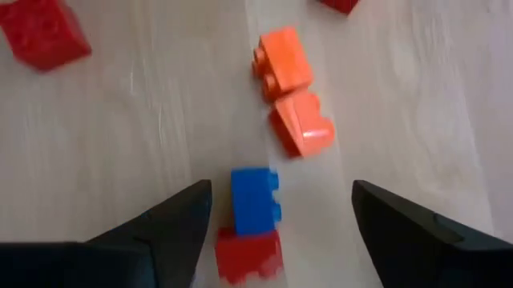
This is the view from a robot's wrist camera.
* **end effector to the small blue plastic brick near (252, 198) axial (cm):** 1.3
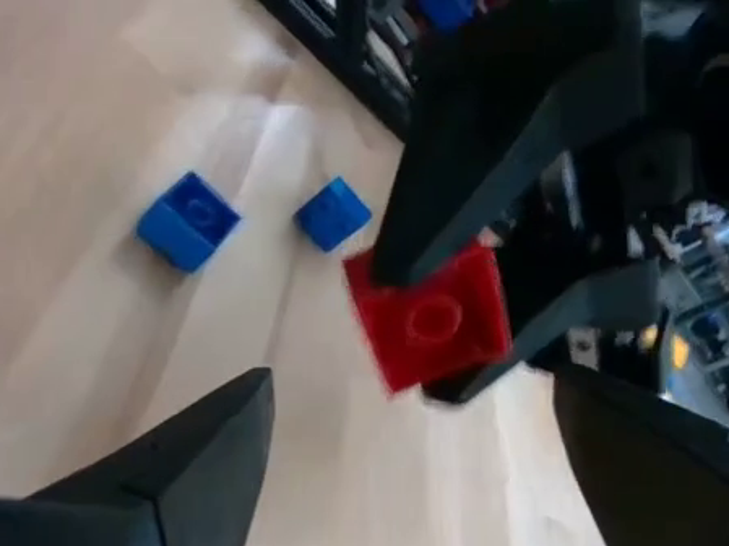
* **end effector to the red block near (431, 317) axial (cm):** 1.5
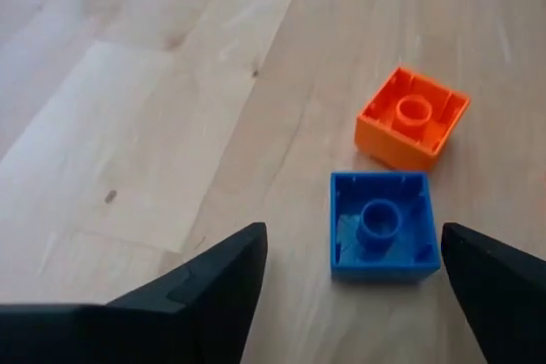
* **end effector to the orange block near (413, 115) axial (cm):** 3.4
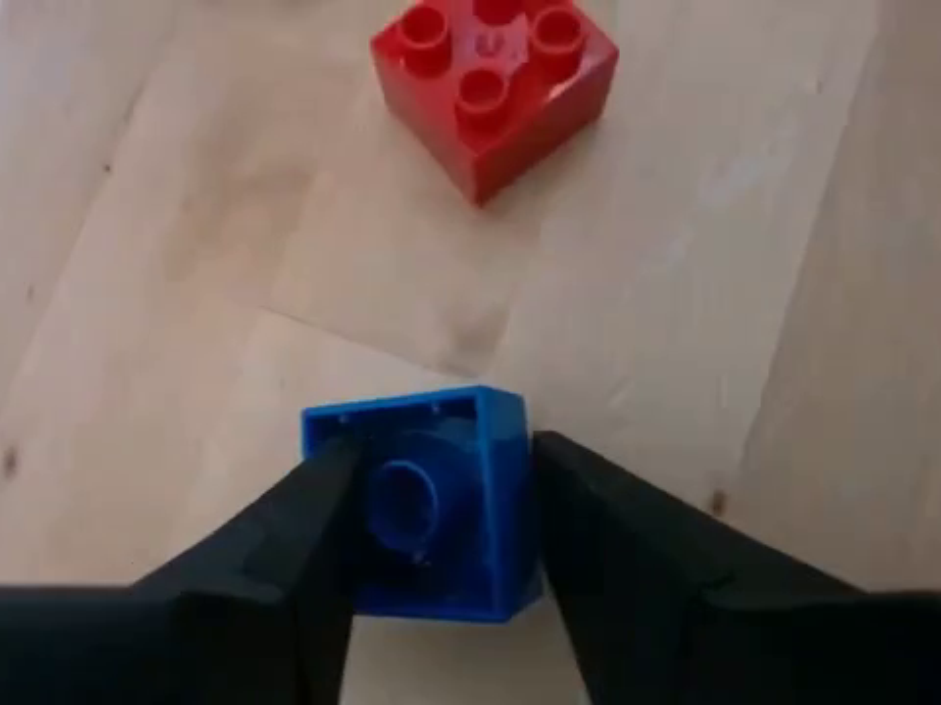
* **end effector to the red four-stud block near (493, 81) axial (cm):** 0.6
